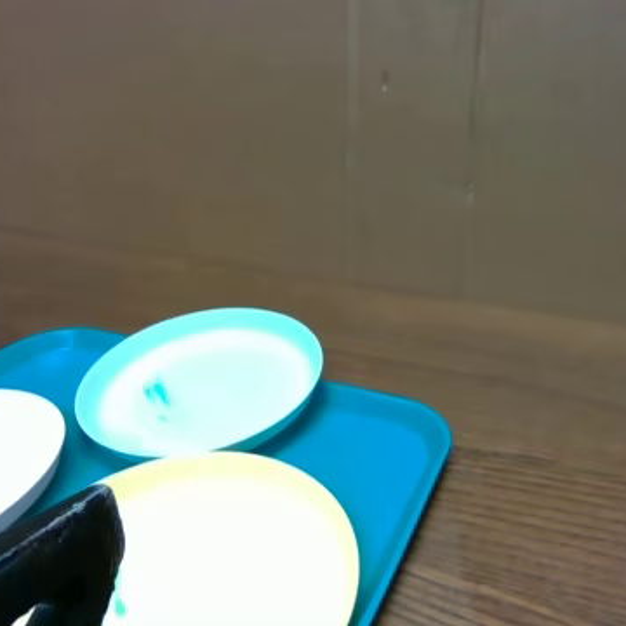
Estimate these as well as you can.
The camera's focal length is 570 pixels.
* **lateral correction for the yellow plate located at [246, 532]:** Left
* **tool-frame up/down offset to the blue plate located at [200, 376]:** 174 mm down
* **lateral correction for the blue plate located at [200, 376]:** Left
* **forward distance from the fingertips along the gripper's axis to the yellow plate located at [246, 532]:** 172 mm
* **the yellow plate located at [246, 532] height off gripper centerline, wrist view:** 183 mm down
